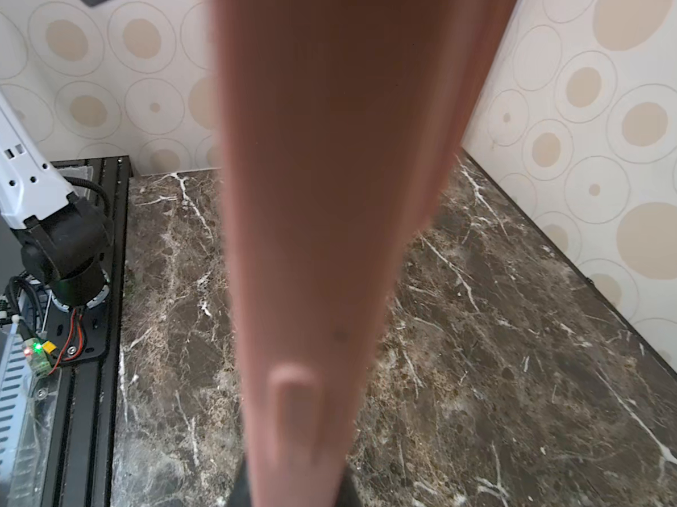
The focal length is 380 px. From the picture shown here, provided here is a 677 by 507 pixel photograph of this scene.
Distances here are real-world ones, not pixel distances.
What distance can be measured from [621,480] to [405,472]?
24.1 cm

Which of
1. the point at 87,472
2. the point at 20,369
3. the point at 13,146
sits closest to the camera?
the point at 87,472

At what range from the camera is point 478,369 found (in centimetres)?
52.9

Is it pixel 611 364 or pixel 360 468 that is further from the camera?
pixel 611 364

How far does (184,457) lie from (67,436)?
0.421ft

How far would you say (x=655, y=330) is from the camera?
63.0cm

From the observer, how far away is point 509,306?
60.9 cm

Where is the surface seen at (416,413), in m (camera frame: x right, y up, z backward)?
(0.088, -0.175, -0.473)

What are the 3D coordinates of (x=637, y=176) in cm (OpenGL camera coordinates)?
(43.9, 11.0, -62.1)

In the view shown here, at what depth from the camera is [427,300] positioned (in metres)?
0.590

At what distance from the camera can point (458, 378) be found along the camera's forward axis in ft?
1.690

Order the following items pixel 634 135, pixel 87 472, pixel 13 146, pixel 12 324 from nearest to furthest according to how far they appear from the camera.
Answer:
pixel 87 472
pixel 13 146
pixel 12 324
pixel 634 135

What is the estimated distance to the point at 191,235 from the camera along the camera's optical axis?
590mm

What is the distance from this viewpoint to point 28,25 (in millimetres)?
507

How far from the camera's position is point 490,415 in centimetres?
49.0

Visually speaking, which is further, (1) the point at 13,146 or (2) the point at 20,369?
(2) the point at 20,369

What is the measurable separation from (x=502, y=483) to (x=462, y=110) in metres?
0.078

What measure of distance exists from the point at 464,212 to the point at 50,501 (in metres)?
0.741

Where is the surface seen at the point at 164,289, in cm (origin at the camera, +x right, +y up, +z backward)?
(-24.8, -4.8, -51.7)

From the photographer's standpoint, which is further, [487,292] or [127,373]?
[487,292]

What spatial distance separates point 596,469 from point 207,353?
46.1 centimetres

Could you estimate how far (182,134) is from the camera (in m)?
0.702
